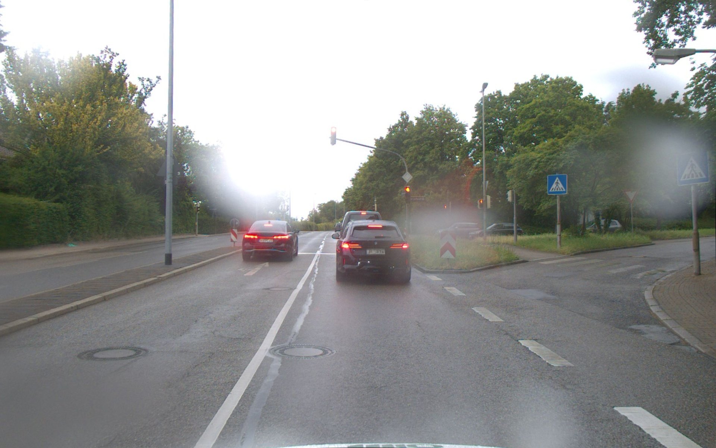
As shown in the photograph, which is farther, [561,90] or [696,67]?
[561,90]

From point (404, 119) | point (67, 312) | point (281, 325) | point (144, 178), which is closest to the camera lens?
point (281, 325)

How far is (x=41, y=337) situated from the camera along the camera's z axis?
8.01 m

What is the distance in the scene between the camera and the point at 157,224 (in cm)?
4729

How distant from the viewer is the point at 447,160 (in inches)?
2872

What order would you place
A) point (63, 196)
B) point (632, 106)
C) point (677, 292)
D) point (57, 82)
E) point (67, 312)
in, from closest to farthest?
point (67, 312), point (677, 292), point (63, 196), point (57, 82), point (632, 106)

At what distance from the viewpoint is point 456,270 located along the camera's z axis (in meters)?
17.9

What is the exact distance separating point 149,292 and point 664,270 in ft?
48.3

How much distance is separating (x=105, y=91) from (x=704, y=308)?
3453 cm

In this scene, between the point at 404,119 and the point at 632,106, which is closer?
the point at 632,106

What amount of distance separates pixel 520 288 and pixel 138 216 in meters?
35.6

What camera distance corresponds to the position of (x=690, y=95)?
15.5 meters

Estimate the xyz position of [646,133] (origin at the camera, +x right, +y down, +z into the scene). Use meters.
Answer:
(27.57, -8.09, 58.69)

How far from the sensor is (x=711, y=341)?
26.0 ft

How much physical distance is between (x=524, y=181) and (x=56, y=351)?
25615mm

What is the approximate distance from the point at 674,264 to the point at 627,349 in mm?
14488

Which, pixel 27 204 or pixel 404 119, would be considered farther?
pixel 404 119

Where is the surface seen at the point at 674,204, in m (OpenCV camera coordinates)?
(29.68, -1.48, 57.60)

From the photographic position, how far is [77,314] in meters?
9.78

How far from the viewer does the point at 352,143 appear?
3037 cm

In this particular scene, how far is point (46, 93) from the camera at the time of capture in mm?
34360

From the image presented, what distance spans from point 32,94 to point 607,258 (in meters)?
31.0

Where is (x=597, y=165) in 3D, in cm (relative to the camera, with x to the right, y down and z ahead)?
(1109, -247, 2861)
